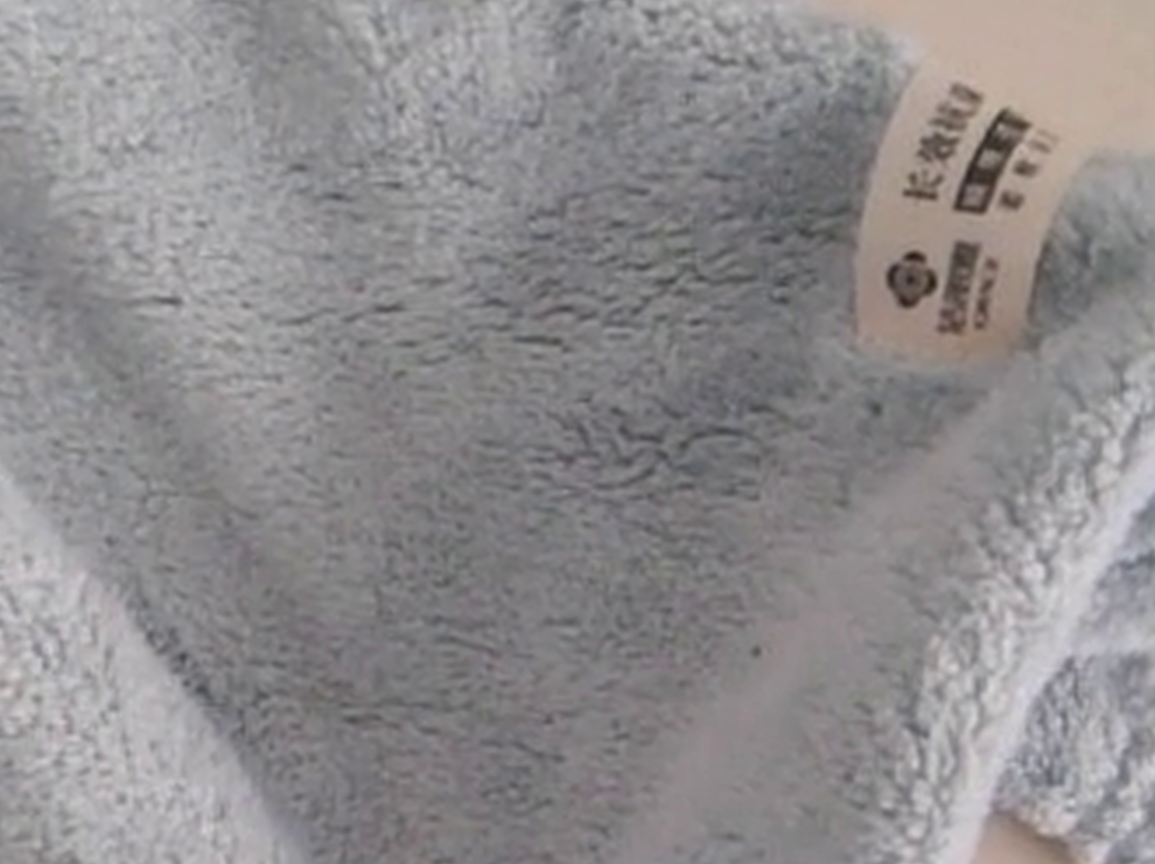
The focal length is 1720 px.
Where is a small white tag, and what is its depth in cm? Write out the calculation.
Pixel: (964, 187)
Endpoints: (911, 354), (1000, 100)
Size in pixels = √((1000 - 911)² + (354 - 100)²) = 269 px
Actual size ≈ 3.0 cm
Distance from the camera = focal length · actual size / size in pixels = 1720 · 3.0 / 269 = 19.2 cm
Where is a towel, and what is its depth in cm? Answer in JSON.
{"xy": [141, 459], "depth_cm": 22.1}
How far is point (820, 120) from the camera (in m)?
0.215
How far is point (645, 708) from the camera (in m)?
0.217
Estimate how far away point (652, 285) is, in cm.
21.9
